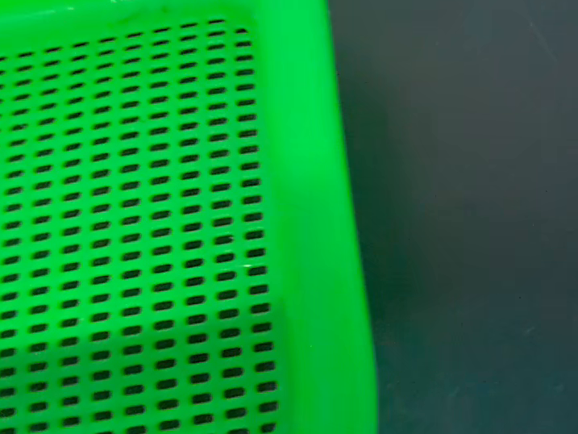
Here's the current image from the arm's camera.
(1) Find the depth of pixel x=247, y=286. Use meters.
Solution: 0.219
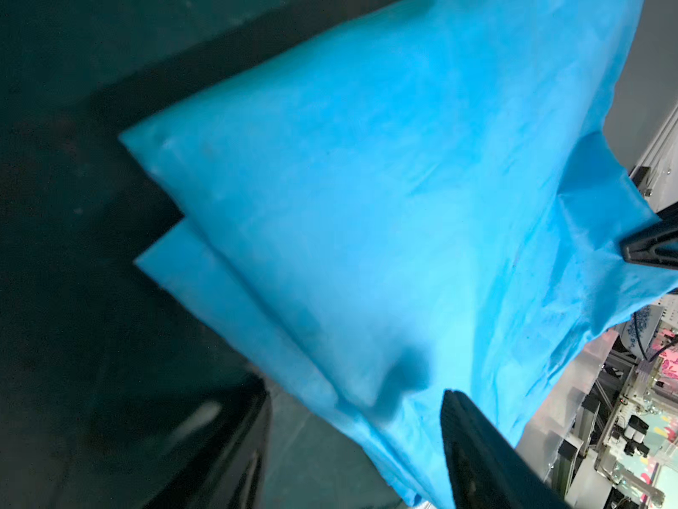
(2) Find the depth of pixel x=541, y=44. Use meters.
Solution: 0.084
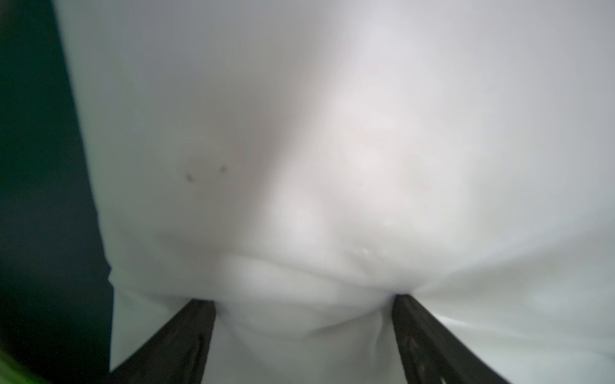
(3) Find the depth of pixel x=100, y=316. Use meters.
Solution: 0.103
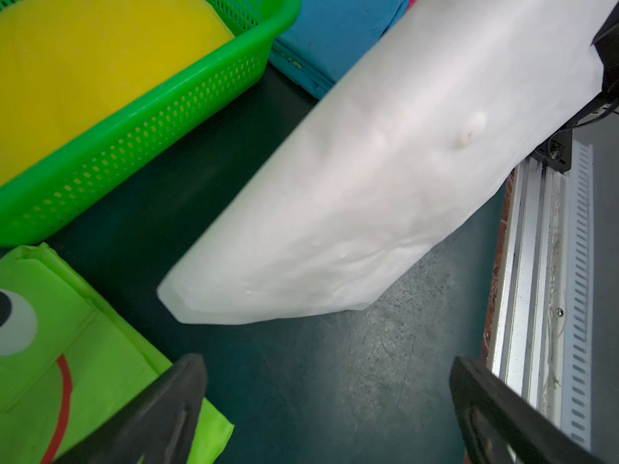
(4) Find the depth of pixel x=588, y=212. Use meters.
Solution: 0.354
